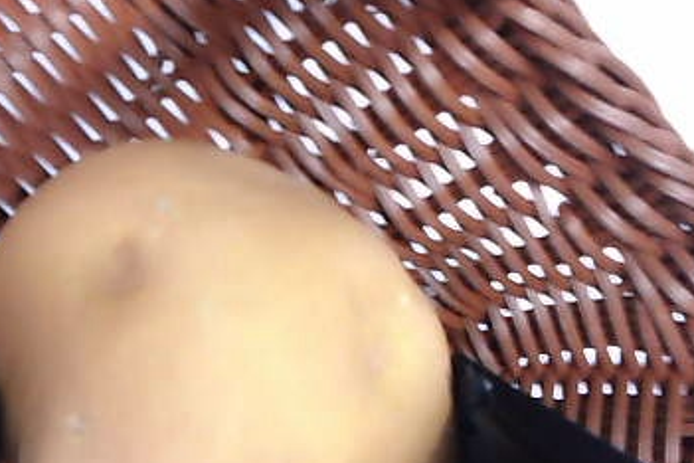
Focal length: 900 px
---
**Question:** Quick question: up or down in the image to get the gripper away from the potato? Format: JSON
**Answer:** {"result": "down"}

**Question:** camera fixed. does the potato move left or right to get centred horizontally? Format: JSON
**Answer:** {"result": "right"}

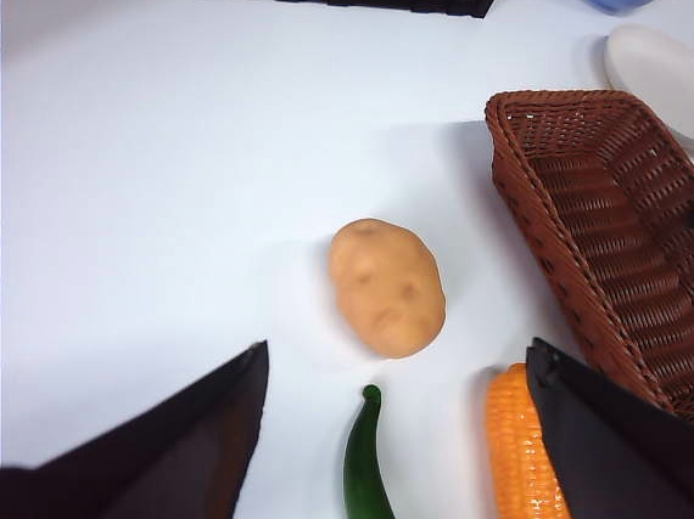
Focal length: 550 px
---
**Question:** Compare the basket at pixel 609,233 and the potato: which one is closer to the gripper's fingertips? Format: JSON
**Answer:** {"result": "potato"}

